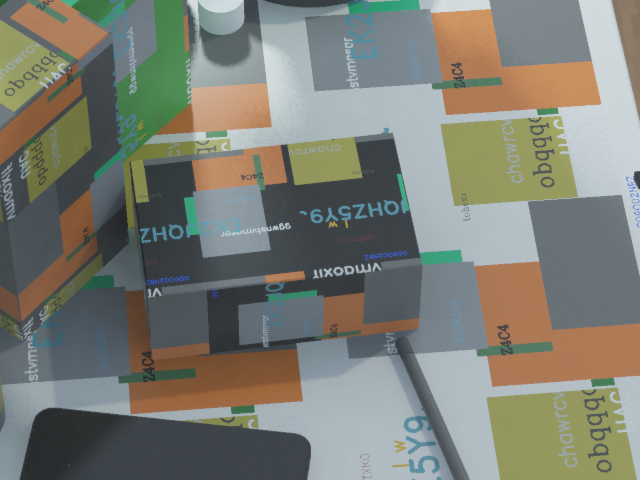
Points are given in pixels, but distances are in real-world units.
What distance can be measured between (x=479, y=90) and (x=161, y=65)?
0.692 feet

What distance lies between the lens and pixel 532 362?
1487mm

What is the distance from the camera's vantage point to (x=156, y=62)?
154.7 cm

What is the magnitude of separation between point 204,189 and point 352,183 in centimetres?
8.7

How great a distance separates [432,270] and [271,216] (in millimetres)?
116

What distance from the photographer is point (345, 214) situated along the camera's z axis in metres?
1.47

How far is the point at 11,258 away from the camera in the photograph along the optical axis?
1429 mm

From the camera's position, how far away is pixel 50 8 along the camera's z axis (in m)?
1.40

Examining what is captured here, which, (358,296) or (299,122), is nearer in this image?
(358,296)

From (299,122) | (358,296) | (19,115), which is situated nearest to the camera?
(19,115)

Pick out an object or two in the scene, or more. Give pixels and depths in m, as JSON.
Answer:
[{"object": "cylinder", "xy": [221, 15], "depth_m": 1.633}]

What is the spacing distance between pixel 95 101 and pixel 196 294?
0.12 m

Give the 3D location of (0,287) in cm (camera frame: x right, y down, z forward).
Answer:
(-18.5, 2.8, 146.3)

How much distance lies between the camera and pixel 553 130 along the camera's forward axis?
1.60 meters

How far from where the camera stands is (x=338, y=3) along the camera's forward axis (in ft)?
5.44

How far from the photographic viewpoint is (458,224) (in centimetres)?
155.1

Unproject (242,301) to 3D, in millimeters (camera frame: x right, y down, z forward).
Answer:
(-45, 35, 1453)

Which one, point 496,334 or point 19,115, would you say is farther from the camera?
point 496,334
